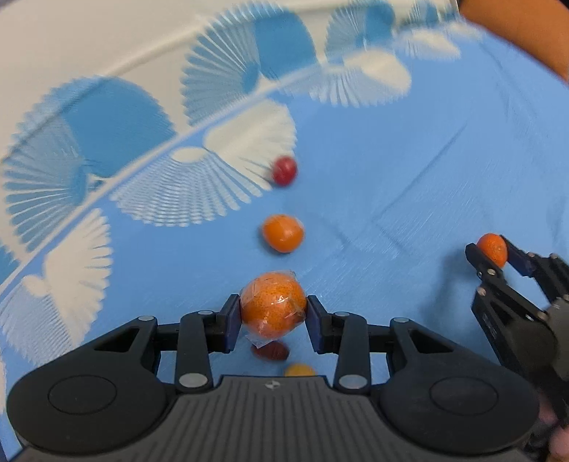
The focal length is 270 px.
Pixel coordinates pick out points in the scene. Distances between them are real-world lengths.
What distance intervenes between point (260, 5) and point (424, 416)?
1.555 ft

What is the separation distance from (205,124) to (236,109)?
0.177 ft

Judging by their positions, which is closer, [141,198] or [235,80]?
[141,198]

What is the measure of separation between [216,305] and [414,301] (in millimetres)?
181

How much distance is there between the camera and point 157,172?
0.328 meters

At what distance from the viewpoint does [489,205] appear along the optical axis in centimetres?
25.7

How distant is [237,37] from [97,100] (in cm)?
21.6

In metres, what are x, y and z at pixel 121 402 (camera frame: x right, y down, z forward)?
(-0.037, 0.039, 0.044)

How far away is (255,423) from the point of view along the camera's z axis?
0.151 ft

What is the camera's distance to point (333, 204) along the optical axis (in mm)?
279

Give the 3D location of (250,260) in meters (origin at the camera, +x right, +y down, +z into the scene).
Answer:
(-0.033, 0.028, 0.258)

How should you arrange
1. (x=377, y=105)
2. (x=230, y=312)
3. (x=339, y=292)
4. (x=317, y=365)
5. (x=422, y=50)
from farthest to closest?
(x=422, y=50) > (x=377, y=105) > (x=339, y=292) > (x=317, y=365) > (x=230, y=312)

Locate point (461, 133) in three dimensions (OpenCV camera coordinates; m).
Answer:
(0.261, -0.143, 0.319)

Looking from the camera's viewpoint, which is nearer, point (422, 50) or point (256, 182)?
point (256, 182)

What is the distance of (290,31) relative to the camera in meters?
0.367

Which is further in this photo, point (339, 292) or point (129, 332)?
point (339, 292)

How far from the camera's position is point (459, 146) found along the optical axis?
30.7cm

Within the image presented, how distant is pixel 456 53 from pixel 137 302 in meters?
0.808

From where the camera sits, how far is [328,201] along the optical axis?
0.923 feet

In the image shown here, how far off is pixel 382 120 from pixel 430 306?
256 mm

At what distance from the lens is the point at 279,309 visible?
12.8 cm

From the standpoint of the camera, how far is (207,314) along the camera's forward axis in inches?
3.85

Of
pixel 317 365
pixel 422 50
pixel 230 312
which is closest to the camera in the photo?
pixel 230 312
